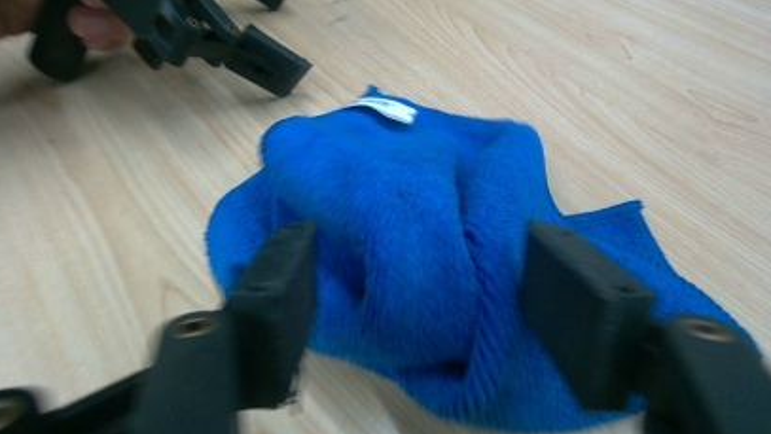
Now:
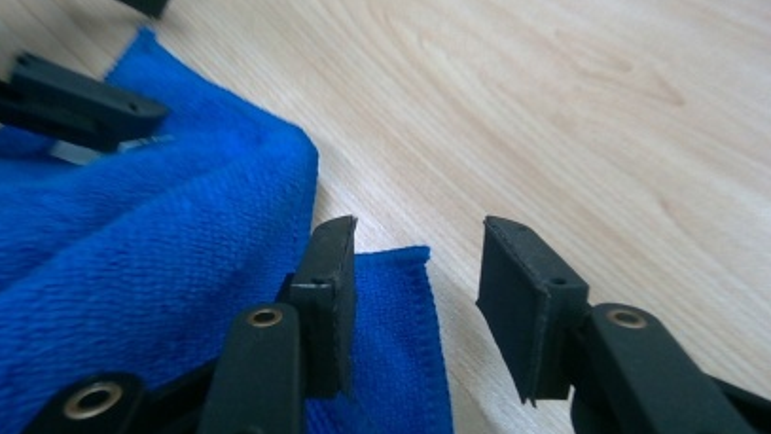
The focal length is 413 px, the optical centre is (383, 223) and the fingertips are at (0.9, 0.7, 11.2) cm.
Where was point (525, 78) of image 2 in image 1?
[671, 124]
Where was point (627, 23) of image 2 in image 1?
[747, 86]
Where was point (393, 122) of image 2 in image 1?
[574, 150]
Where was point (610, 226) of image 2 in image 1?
[764, 234]
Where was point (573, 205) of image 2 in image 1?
[729, 218]
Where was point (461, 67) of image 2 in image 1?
[618, 113]
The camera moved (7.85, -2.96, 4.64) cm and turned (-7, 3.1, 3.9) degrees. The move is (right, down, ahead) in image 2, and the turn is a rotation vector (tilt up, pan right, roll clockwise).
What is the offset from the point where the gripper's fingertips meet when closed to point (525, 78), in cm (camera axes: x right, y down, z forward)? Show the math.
Same point in image 1: (671, 124)
Lens distortion: small
Corrected for the turn = (671, 124) rotated by (7, -3.1, -3.9) degrees = (641, 54)
Parallax in x = 641 - 525 = 116 px
Pixels from centre = 641 - 383 = 258 px
Depth = (focal length × move right - pixels from centre × move ahead) / parallax = (413 × 7.85 - 258 × 4.64) / 116 = (3242.05 - 1197.12) / 116 = 2044.93 / 116 = 17.6 cm
Right of the camera = (x - centre x) × depth / focal length = (525 - 383) × 17.6 / 413 = 6.1 cm
Down from the camera = (y - centre y) × depth / focal length = (78 - 223) × 17.6 / 413 = -6.2 cm
Offset = (right, down, depth) - fingertips = (6.1, -6.2, 17.6) - (0.9, 0.7, 11.2) = (5.2, -6.9, 6.4) cm
Between the fingers? no
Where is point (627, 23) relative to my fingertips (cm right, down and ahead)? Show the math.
Same point in image 1: (747, 86)
Lens distortion: small
Corrected for the turn = (747, 86) rotated by (7, -3.1, -3.9) degrees = (715, 11)
Parallax in x = 715 - 627 = 88 px
Pixels from centre = 715 - 383 = 332 px
Depth = (focal length × move right - pixels from centre × move ahead) / parallax = (413 × 7.85 - 332 × 4.64) / 88 = (3242.05 - 1540.48) / 88 = 1701.57 / 88 = 19.3 cm
Right of the camera = (x - centre x) × depth / focal length = (627 - 383) × 19.3 / 413 = 11.4 cm
Down from the camera = (y - centre y) × depth / focal length = (23 - 223) × 19.3 / 413 = -9.3 cm
Offset = (right, down, depth) - fingertips = (11.4, -9.3, 19.3) - (0.9, 0.7, 11.2) = (10.5, -10.0, 8.1) cm
Between the fingers? no
